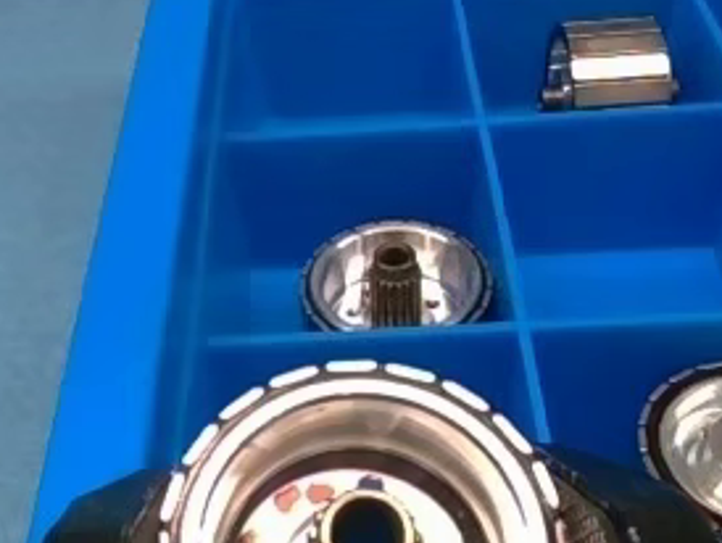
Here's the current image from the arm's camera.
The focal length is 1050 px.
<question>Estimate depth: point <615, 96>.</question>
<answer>Approximately 9.7 inches.</answer>
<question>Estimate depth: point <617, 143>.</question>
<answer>Approximately 8.9 inches.</answer>
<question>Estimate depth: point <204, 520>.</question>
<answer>Approximately 3.6 inches.</answer>
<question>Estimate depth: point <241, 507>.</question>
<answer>Approximately 3.6 inches.</answer>
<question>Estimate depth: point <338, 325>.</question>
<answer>Approximately 7.8 inches.</answer>
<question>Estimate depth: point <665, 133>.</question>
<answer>Approximately 8.9 inches.</answer>
